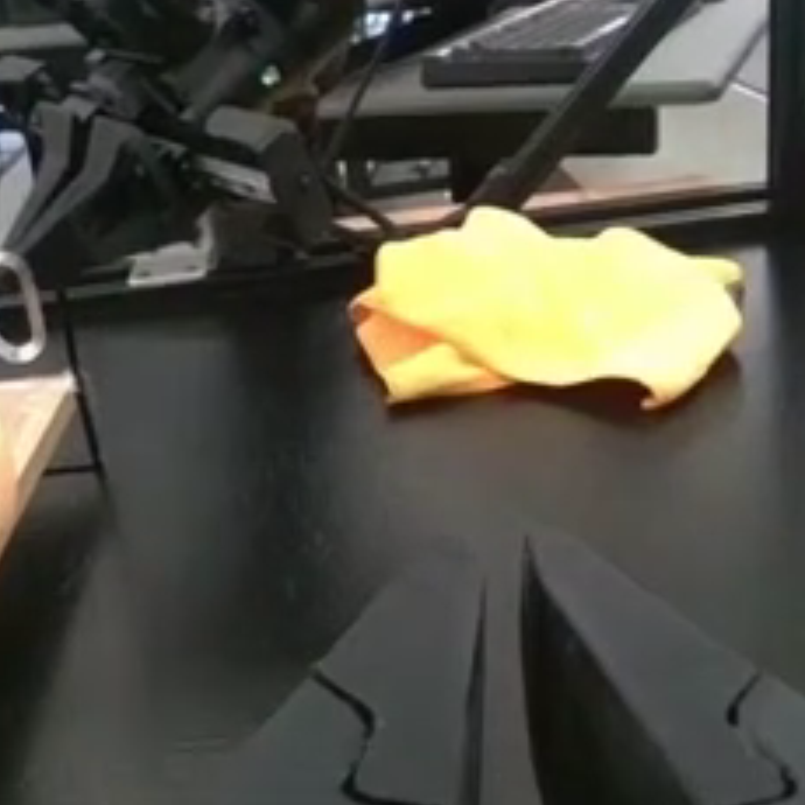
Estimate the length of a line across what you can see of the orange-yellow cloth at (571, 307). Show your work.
True span ≈ 19.5 cm
Endpoints: (355, 302), (740, 312)
Span in pixels = √((740 - 355)² + (312 - 302)²) = 385 px
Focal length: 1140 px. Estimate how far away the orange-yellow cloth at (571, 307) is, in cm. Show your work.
Distance = focal length × true span / span in pixels = 1140 × 19.5 / 385 = 57.7 cm
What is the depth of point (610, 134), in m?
0.921
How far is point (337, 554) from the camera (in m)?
0.428
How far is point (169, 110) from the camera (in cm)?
45.4
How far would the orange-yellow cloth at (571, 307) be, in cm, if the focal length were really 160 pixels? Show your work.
Distance = focal length × true span / span in pixels = 160 × 19.5 / 385 = 8.1 cm
